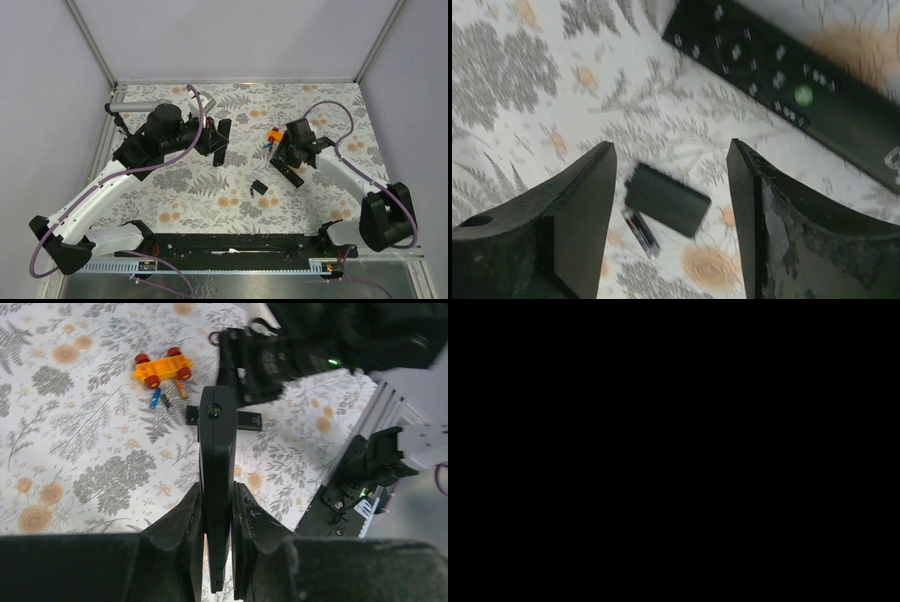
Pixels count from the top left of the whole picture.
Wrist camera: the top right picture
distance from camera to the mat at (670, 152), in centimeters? Roughly 25.5 centimeters.
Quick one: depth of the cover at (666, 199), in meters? Somewhere near 0.263 meters.
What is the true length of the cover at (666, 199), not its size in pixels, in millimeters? It measures roughly 57 millimeters.
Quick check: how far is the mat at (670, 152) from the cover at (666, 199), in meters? It comes to 0.034 meters.
